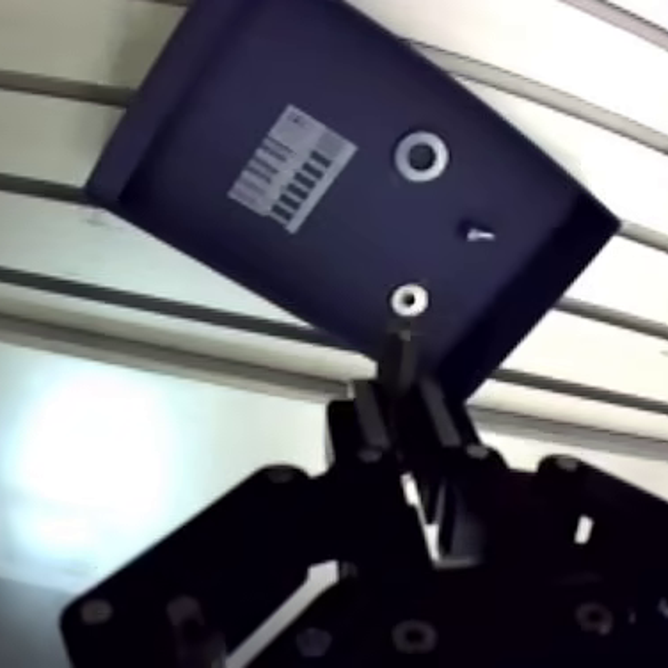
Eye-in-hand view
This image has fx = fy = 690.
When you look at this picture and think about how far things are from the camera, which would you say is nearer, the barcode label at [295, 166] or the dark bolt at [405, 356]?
dark bolt
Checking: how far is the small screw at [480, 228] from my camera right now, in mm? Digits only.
308
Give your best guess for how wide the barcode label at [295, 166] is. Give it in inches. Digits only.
1.4
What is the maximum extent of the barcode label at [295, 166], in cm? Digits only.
5.1
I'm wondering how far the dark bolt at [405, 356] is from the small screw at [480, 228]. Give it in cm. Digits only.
16.5
